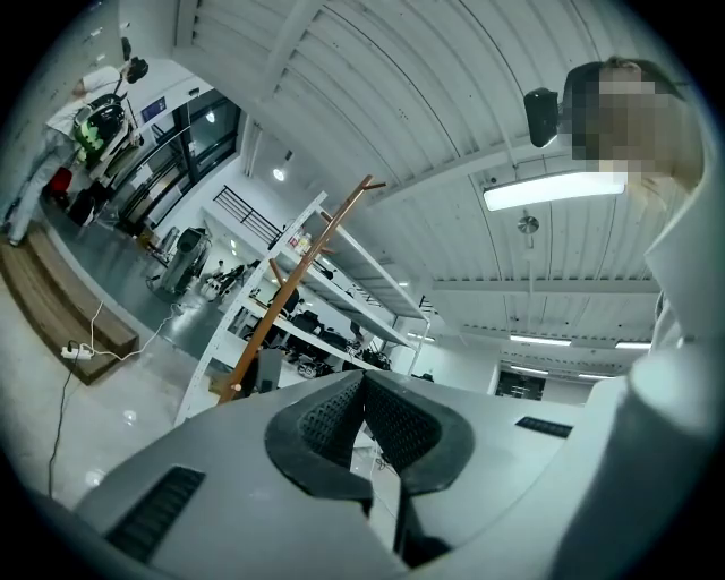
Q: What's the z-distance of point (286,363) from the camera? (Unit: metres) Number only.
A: 1.52
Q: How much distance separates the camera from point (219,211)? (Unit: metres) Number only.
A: 4.52
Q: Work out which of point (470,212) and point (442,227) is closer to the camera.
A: point (470,212)
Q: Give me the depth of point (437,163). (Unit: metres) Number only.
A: 1.39
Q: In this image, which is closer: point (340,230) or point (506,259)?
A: point (340,230)
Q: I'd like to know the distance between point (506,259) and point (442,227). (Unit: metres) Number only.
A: 1.02
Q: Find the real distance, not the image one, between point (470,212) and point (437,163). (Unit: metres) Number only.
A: 0.67
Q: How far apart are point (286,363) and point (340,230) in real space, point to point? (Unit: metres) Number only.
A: 1.34
